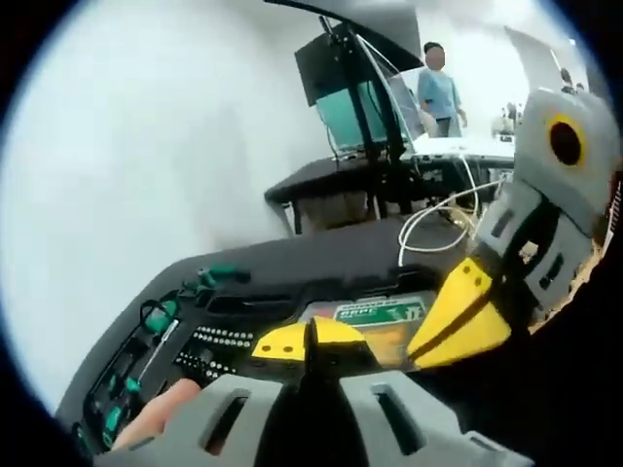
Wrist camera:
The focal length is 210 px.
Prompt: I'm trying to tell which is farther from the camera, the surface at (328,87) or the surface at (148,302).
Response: The surface at (328,87).

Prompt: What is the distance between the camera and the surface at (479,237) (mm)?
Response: 87mm.

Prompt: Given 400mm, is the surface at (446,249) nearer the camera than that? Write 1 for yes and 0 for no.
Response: 1

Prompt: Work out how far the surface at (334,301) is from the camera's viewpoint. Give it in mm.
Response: 173mm.

